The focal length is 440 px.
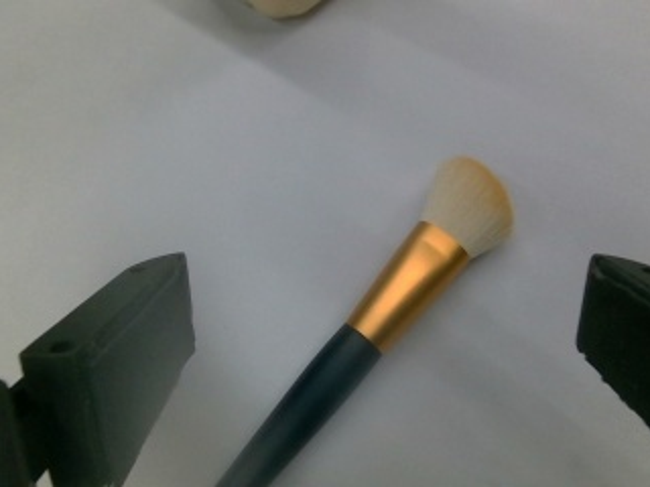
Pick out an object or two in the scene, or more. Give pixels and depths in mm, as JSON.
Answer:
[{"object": "brush", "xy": [403, 295], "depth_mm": 148}]

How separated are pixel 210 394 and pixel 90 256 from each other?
8.1 centimetres

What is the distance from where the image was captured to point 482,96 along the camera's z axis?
193mm

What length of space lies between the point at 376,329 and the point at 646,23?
193 mm

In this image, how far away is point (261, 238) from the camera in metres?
0.180

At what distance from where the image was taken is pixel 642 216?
161 mm

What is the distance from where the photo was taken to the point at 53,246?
0.193 m

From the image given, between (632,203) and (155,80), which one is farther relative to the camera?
(155,80)

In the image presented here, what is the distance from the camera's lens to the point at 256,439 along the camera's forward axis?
5.49 inches

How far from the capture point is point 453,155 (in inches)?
7.21

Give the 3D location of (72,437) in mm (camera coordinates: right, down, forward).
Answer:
(-36, 28, 64)

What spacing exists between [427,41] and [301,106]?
7.0cm

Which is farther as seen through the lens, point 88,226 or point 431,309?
point 88,226

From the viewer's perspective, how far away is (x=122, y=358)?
0.232 feet

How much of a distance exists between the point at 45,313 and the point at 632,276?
0.198 m

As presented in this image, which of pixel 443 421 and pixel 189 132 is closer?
pixel 443 421

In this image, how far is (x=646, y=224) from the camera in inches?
6.27

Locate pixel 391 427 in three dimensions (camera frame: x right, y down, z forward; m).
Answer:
(0.022, 0.061, 0.145)
